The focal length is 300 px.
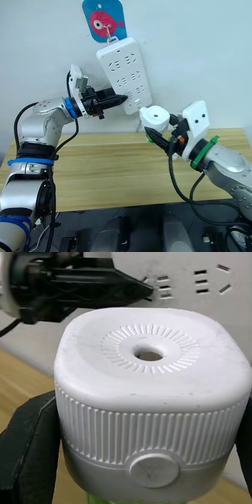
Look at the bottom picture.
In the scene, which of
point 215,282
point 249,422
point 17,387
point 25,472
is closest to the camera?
point 25,472

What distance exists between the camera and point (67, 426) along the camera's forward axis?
81 millimetres

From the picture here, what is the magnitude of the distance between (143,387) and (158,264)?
0.153 meters

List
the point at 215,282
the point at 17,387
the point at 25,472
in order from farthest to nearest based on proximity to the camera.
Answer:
the point at 17,387 > the point at 215,282 > the point at 25,472

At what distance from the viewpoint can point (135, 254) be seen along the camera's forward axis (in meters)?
0.201

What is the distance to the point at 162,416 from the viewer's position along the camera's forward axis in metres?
0.071

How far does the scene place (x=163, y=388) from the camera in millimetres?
72

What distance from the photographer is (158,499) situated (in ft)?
0.284

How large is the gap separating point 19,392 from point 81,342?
1.526 feet

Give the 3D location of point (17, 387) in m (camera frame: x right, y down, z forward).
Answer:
(-0.199, 0.016, 0.530)

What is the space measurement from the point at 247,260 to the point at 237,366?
0.130m

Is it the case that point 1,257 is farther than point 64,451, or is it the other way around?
point 1,257

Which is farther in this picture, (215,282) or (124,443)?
(215,282)

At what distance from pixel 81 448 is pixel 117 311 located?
5.5cm

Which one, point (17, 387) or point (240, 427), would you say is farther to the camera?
point (17, 387)

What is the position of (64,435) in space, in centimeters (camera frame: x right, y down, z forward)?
(-1.8, 1.6, 8.5)

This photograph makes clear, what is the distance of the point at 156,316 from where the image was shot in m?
0.109

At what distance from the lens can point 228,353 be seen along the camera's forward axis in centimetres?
8.7

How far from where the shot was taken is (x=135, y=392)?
0.231 feet

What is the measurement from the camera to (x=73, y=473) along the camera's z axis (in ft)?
0.298

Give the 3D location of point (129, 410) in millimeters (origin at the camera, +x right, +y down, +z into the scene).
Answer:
(1, 8, 70)

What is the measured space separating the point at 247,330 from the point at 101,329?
5.89 inches

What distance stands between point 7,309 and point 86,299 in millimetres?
65
